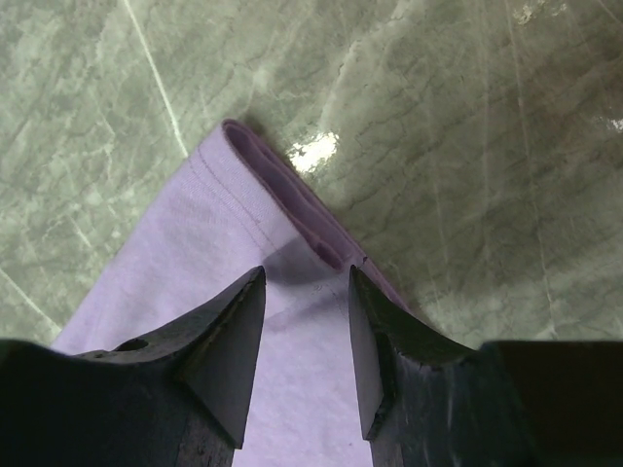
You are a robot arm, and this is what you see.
Need depth of the surface at (351,161) from the camera. In metres, please.

About 0.141 m.

Please report the distance between the lens and the surface at (90,177). In metres, please.

About 0.173 m.

Say which is nearer to the lens: the surface at (166,131) or the surface at (514,51).

The surface at (514,51).

distance the hem at pixel (292,195) and the surface at (166,131)
In metres, please.

About 0.059 m.

Can you tell if the surface at (540,256) is more than 0.057 m away from the camera? Reply YES or NO.

YES.

For this image, determine the depth of the hem at pixel (292,195). In metres, please.

About 0.146 m.

